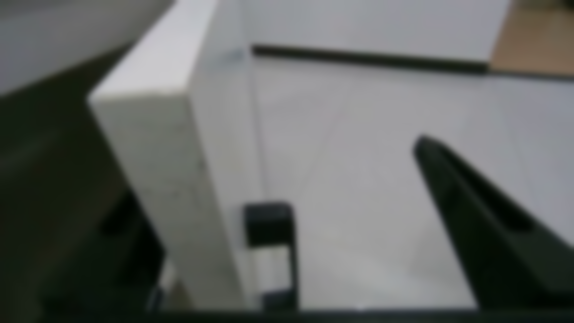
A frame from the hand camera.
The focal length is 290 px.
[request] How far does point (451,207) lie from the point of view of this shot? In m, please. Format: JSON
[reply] {"result_m": 0.094}
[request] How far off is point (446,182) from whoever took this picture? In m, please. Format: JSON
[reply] {"result_m": 0.096}
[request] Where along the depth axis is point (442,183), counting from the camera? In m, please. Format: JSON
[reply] {"result_m": 0.098}
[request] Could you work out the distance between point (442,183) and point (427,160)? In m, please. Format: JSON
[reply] {"result_m": 0.014}
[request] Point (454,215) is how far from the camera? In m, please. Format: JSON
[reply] {"result_m": 0.093}
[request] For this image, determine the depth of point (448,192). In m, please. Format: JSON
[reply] {"result_m": 0.095}
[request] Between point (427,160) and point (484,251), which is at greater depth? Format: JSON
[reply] {"result": "point (427,160)"}
